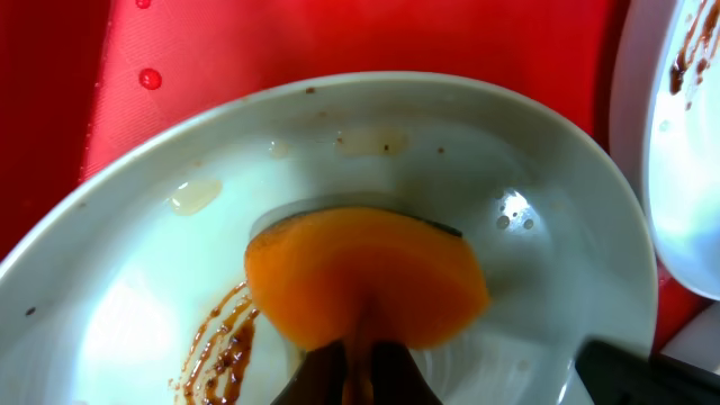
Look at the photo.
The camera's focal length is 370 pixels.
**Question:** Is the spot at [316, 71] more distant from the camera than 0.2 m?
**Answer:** No.

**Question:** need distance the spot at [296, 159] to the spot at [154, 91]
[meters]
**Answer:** Approx. 0.033 m.

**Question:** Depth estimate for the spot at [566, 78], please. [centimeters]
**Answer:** Approx. 10.5 cm.

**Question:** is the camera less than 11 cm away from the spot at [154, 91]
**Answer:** Yes.

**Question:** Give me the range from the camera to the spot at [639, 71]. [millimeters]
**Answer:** Approx. 97 mm.

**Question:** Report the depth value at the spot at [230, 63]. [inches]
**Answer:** Approx. 3.1 in.

